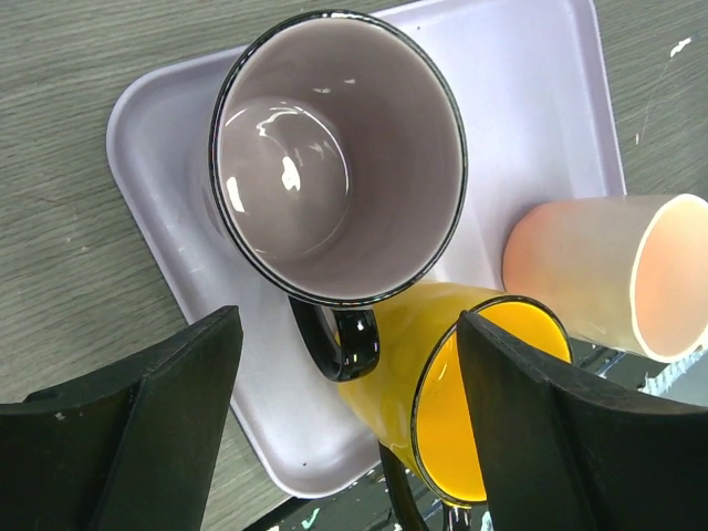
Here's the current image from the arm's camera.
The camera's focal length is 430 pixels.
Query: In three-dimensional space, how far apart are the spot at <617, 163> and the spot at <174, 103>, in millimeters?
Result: approximately 297 millimetres
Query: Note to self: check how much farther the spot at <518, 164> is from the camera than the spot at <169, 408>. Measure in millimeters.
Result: approximately 189 millimetres
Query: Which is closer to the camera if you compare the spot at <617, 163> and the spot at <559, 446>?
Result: the spot at <559, 446>
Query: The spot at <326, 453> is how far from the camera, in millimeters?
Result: approximately 238 millimetres
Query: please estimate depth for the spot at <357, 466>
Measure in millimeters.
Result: approximately 241 millimetres
